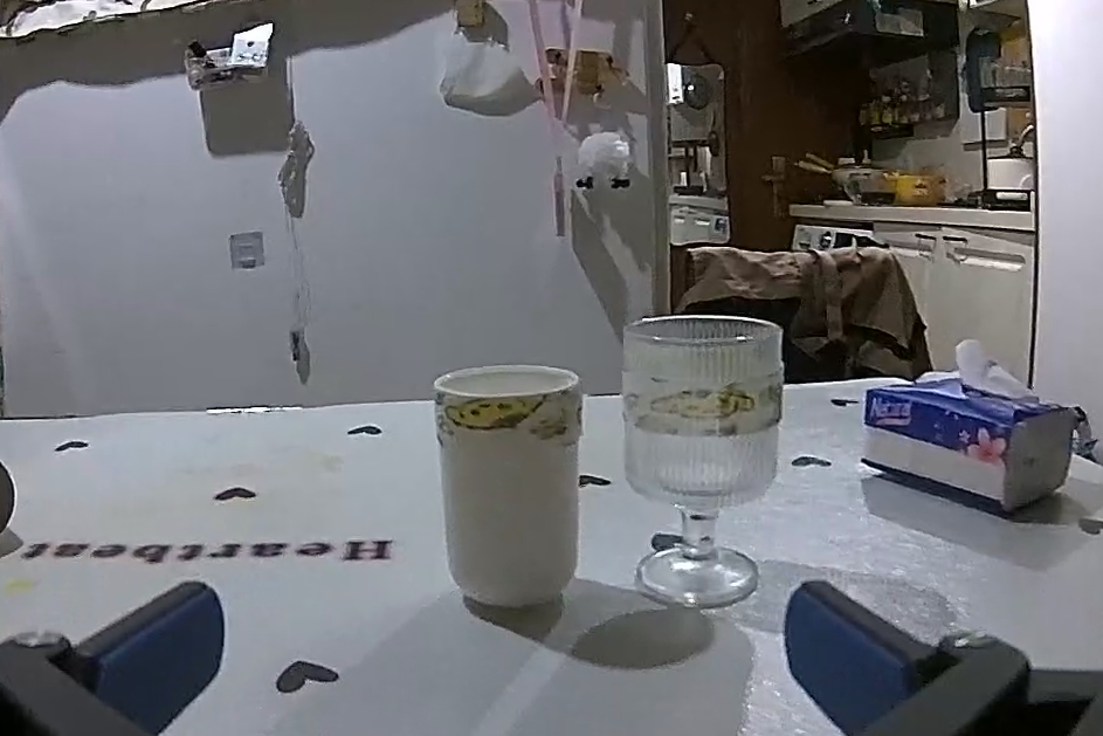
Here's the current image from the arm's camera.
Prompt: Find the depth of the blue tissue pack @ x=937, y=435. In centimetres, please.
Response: Roughly 47.4 centimetres from the viewpoint.

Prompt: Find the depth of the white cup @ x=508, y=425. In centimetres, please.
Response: Roughly 35.2 centimetres from the viewpoint.

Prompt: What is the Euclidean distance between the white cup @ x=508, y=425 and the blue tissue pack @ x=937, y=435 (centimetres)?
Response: 28.3 centimetres

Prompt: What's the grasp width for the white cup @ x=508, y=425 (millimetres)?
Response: 58 millimetres wide.

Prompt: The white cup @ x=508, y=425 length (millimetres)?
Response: I'd put the white cup @ x=508, y=425 at 108 millimetres.

